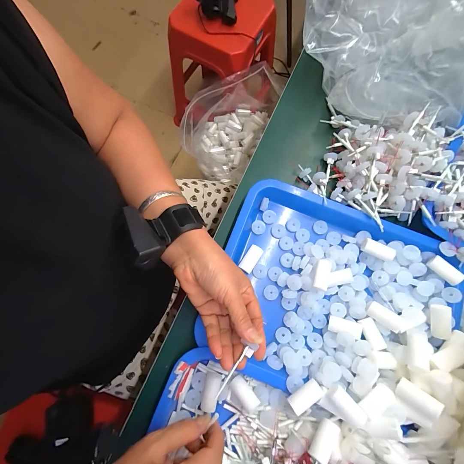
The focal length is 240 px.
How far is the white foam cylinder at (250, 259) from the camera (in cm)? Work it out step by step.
Opposite edges: (259, 246), (243, 271)
True size ≈ 4.3 cm
Size in pixels = √((259 - 243)² + (271 - 246)²) = 30 px
Distance = focal length · true size / size in pixels = 240 · 4.3 / 30 = 34.4 cm
